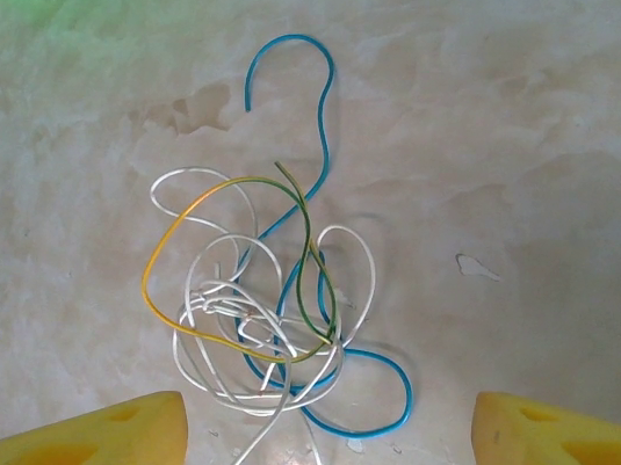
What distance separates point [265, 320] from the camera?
19.6 centimeters.
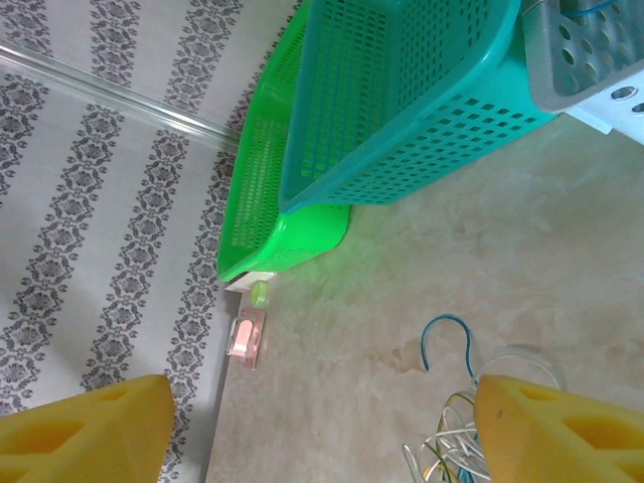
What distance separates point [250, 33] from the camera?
62.6 centimeters.
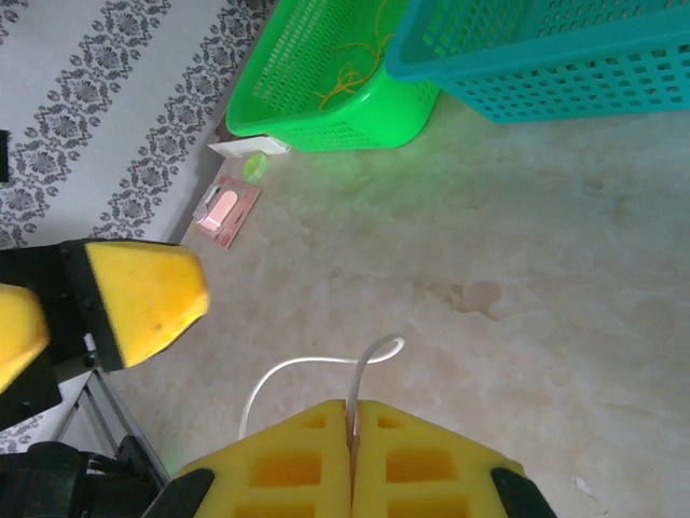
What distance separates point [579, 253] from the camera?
27.0 centimeters.
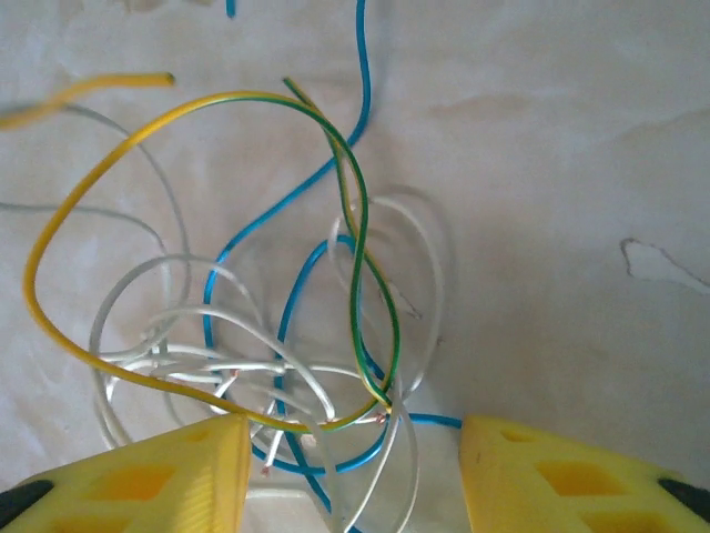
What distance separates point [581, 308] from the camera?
8.7 centimeters.
